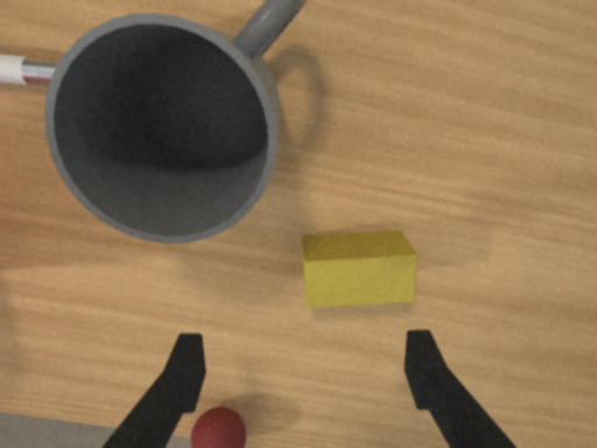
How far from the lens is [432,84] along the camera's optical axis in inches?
10.10

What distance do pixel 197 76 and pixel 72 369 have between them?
0.741ft

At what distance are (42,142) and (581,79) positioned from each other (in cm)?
31.7

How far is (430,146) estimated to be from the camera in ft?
0.884

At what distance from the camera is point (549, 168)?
0.909ft

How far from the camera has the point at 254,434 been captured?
0.347m

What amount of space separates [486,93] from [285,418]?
268 millimetres

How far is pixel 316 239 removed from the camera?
0.280 meters

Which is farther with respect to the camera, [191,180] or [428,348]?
[191,180]

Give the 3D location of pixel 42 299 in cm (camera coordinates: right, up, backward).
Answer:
(-17.1, -5.0, -29.8)

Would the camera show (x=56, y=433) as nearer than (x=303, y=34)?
No

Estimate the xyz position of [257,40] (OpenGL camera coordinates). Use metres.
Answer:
(-0.014, 0.064, -0.155)

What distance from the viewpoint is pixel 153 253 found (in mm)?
289

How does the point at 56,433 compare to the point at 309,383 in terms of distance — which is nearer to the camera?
the point at 309,383

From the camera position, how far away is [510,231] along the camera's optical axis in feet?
0.957

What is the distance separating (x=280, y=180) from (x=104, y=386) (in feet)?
0.665

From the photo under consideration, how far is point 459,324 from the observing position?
1.039ft

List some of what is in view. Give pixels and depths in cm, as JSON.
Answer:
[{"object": "ball", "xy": [218, 429], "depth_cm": 30.5}, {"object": "battery", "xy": [27, 70], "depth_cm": 23.3}, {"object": "mug", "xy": [168, 121], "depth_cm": 25.5}, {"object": "block", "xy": [358, 268], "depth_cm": 25.4}]
